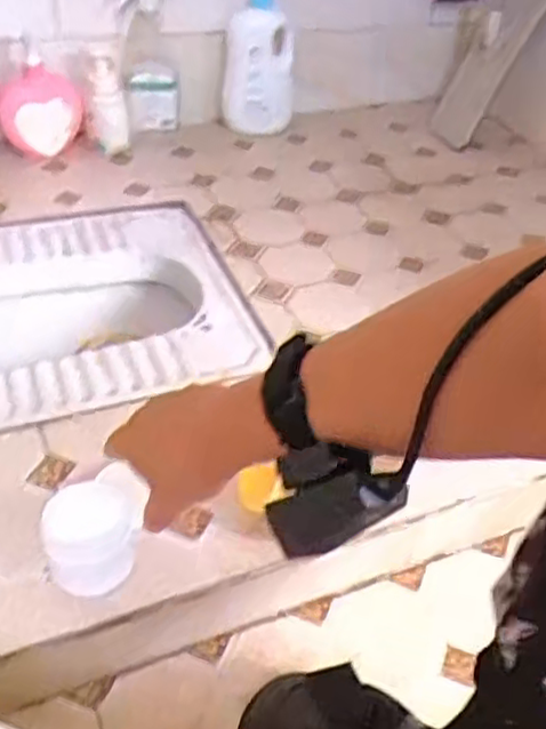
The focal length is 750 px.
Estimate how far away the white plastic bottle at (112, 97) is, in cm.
114.3
